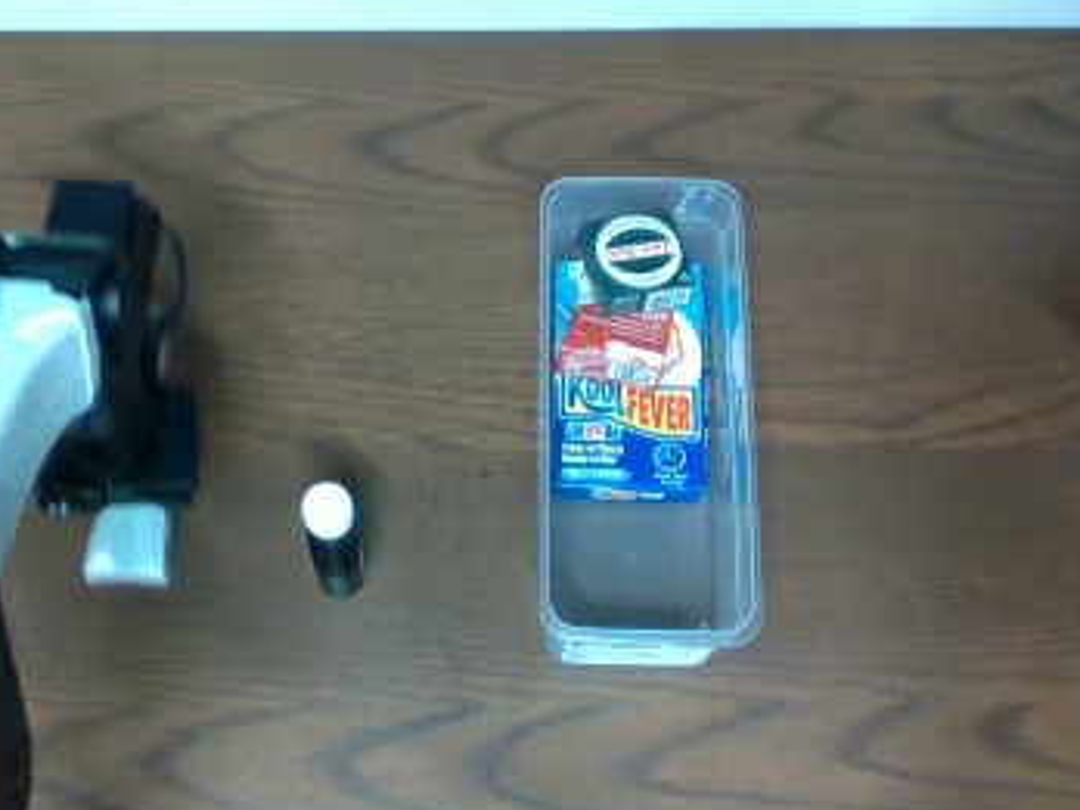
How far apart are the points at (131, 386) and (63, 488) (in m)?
0.101
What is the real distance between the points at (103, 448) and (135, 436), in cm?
1.9
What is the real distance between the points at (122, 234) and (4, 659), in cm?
30.0
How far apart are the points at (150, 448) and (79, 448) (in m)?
0.048
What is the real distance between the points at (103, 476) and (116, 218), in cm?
14.7
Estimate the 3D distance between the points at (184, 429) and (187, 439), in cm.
0.6
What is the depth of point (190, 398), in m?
0.823
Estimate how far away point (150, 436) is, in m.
0.791
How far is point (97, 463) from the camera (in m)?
0.773
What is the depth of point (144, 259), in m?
0.748
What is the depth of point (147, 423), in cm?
77.9
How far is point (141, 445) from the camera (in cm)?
78.2
